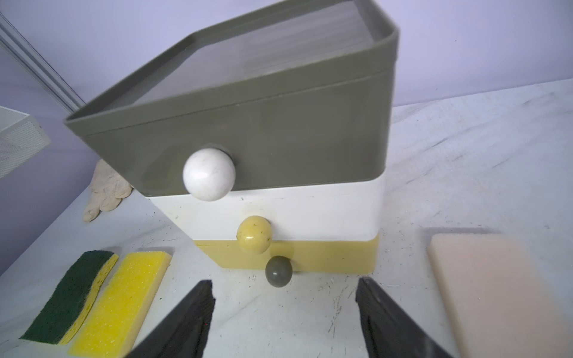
camera to the peach sponge at (496, 294) distance pls
Give it in cm. Roughly is fine. Reply in plain English.
Maybe 18cm.
What's the image-vertical offset of the peach sponge at (496, 294) from the gripper's line in the wrist camera? Give it in cm. Roughly is fine. Reply in plain English.
The peach sponge at (496, 294) is 8cm down.
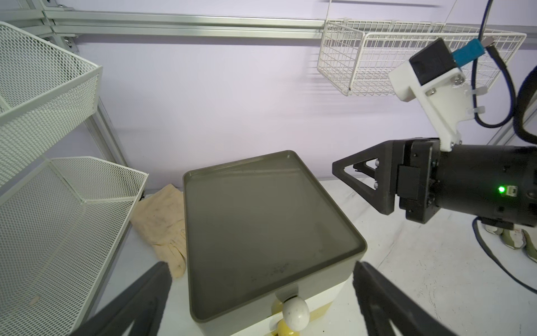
camera to the white knob at (295, 309) distance pls
Give it in cm. Roughly is fine. Reply in plain English.
Maybe 20cm.
What's the image-vertical offset of the white knob at (295, 309) from the gripper's line in the wrist camera? Give it in cm. Roughly is fine. Reply in plain English.
The white knob at (295, 309) is 13cm down.
